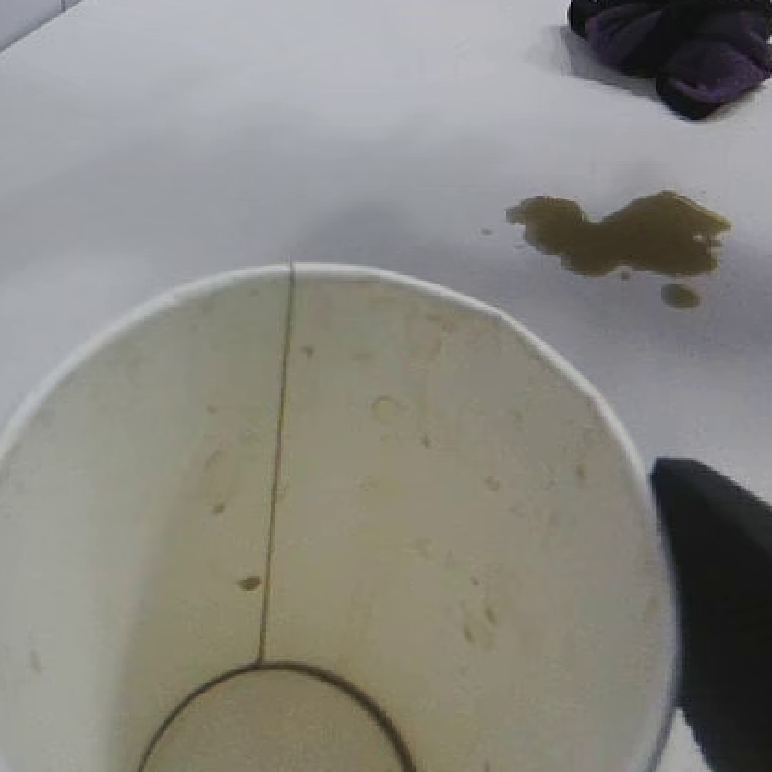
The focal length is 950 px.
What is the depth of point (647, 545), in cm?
10.7
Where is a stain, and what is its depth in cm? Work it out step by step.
Pixel: (663, 235)
Edges: (525, 233), (719, 233)
Size in pixels = 719 - 525 = 194 px
Physical size ≈ 5.9 cm
Distance = focal length × physical size / size in pixels = 950 × 5.9 / 194 = 28.9 cm
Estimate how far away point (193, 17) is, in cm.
38.5
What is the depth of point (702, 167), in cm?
31.6
